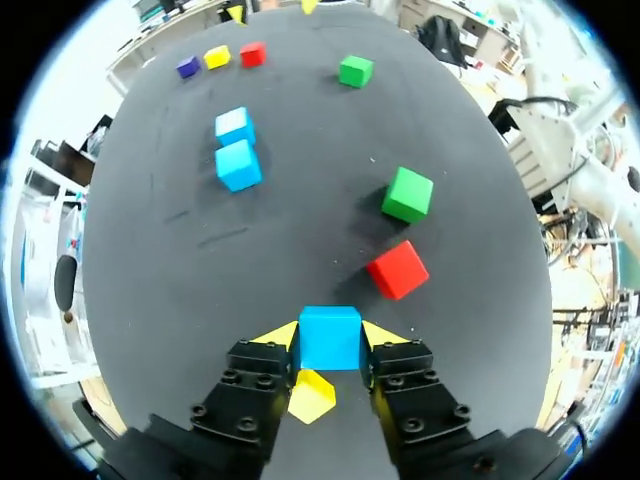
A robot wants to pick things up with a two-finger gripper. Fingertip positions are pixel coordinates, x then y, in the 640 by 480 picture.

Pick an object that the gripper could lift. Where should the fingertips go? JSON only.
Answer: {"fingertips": [[216, 181], [269, 159]]}

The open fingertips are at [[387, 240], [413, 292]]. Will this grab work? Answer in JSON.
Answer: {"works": true}

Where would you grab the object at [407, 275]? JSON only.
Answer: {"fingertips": [[338, 265], [441, 277]]}

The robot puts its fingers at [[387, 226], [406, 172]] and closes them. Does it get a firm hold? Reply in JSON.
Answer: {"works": true}

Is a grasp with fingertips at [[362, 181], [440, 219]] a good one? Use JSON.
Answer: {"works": true}

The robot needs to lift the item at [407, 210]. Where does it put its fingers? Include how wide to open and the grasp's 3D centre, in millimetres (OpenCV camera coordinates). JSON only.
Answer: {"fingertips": [[374, 188], [430, 212]], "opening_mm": 53, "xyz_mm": [62, -37, 165]}

